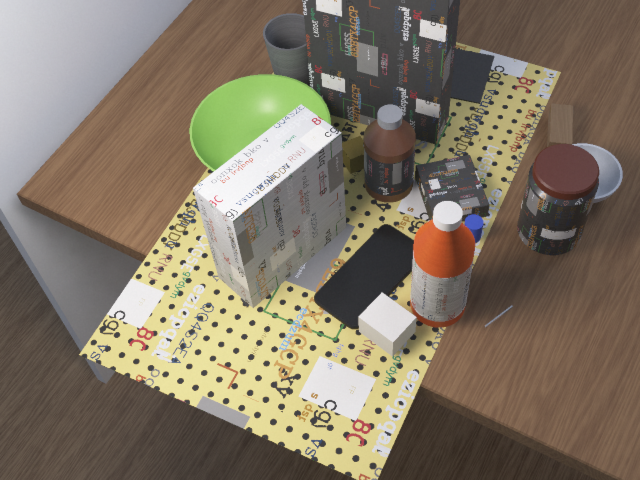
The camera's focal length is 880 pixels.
Is the gap between the camera and the cube near <353, 154> smaller than 700 mm?
(1) Yes
(2) No

2

How far back from the lens is the box near <452, 186>?
(1) 2449 mm
(2) 5255 mm
(3) 1141 mm

3

Quick one: depth of the spot at pixel <283, 142>?
(1) 986 mm
(2) 523 mm

1

The bottle near <389, 156> closer than 3000 mm to the lens?
(1) Yes
(2) No

1

how far the box near <452, 186> from the bottle near <389, 156>
(1) 52 mm
(2) 107 mm
(3) 222 mm
(4) 459 mm

2

The spot at pixel <290, 246> is less than 1900 mm from camera, true?
(1) No
(2) Yes

2

How far from the camera would you say the spot at pixel <399, 242> is?
(1) 596 mm
(2) 2102 mm
(3) 1119 mm

3

Report the depth value at the spot at pixel <324, 9>.
(1) 2314 mm
(2) 4892 mm
(3) 518 mm
(4) 1094 mm

4

